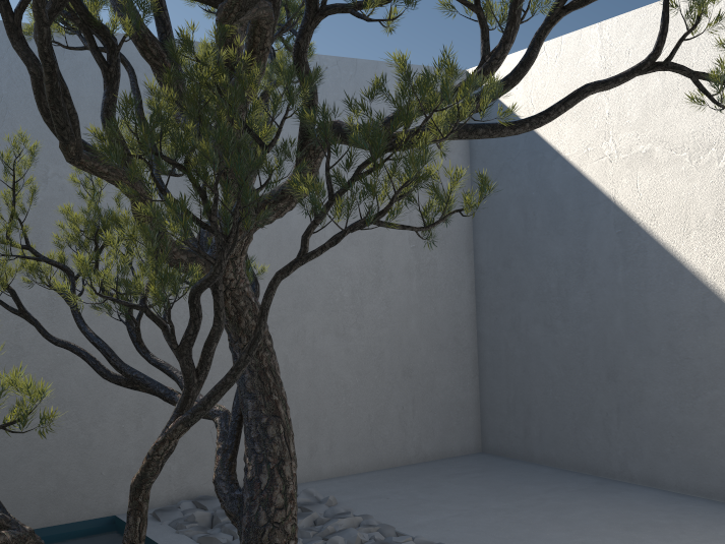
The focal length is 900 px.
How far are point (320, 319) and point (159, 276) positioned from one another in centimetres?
406

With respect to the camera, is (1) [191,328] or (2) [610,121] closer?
(1) [191,328]

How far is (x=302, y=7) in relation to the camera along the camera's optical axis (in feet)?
9.78

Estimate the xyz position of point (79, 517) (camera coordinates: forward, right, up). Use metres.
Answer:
(4.94, -1.58, -1.37)

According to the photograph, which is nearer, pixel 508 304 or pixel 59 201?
pixel 59 201

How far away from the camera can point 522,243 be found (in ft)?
20.0

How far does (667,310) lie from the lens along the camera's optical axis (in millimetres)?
5110

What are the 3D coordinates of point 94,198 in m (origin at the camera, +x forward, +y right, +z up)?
(2.86, -0.86, 0.23)

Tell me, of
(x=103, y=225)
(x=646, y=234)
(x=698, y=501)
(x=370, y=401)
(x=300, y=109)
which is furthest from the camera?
(x=370, y=401)

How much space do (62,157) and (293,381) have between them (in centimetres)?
195

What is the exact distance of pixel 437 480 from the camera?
562 centimetres

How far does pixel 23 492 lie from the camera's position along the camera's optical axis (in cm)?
478

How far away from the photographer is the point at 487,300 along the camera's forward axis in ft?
21.0

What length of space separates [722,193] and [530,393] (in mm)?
1912

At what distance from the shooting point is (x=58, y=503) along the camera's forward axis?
4879mm

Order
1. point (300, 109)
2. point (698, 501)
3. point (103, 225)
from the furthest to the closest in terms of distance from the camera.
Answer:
point (698, 501) → point (103, 225) → point (300, 109)

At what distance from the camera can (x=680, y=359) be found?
16.5ft

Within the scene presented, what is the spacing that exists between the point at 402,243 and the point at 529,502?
2014 millimetres

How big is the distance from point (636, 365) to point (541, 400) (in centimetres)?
84

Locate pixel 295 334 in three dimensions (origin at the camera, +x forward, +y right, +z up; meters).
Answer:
(5.71, -0.43, -0.40)

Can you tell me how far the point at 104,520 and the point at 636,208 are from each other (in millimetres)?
3534

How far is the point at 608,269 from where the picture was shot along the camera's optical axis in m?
5.46

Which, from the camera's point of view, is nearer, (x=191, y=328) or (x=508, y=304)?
(x=191, y=328)
